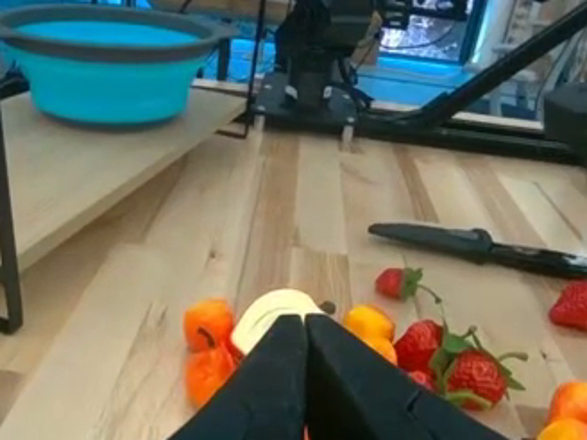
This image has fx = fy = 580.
estimated depth of pixel (160, 251) (centimeters) = 43
pixel (280, 322)–pixel (237, 220) distance (centimeters) = 39
depth reading for pixel (280, 322) (centimeters) = 10
